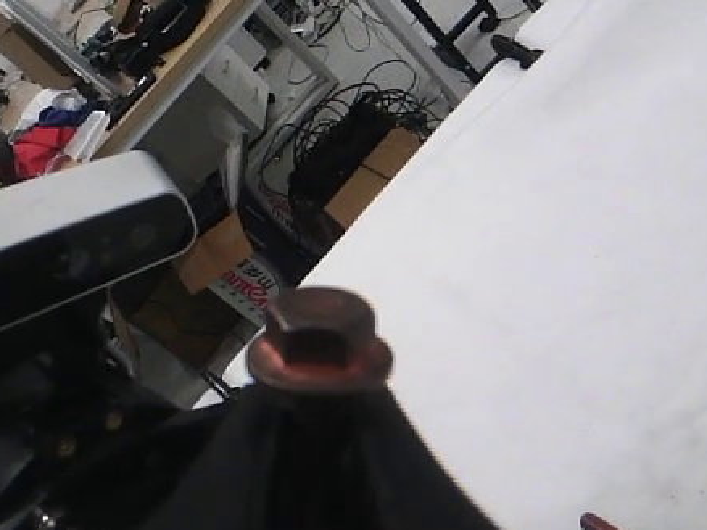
Prompt: Please tell me the depth of the spot at pixel (20, 169) as seen from the camera. Roughly is fine. Tell me briefly.
Response: Roughly 1.8 m from the viewpoint.

Prompt: Please tell me the depth of the spot at pixel (152, 42) as seen from the camera. Roughly is fine. Tell me briefly.
Response: Roughly 1.7 m from the viewpoint.

Prompt: Please tell me the depth of the spot at pixel (340, 350) as seen from the camera. Roughly is fine. Tell me briefly.
Response: Roughly 0.1 m from the viewpoint.

Prompt: Please tell me the depth of the spot at pixel (247, 256) as seen from the camera. Roughly is fine. Tell me briefly.
Response: Roughly 2.0 m from the viewpoint.

Prompt: Please tell me the depth of the spot at pixel (21, 42) as seen from the camera. Roughly is fine. Tell me briefly.
Response: Roughly 1.9 m from the viewpoint.

Prompt: Please tell me the depth of the spot at pixel (456, 118) as seen from the camera. Roughly is fine. Tell me briefly.
Response: Roughly 0.7 m from the viewpoint.

Prompt: From this vantage point, how far off is the spot at pixel (408, 350)? Roughly is fine. Tell me briefly.
Response: 0.6 m or so.

Prompt: What's the 3D distance the spot at pixel (247, 256) to the spot at pixel (152, 42)? Roughly is fine. Tell me briefly.
Response: ~0.6 m

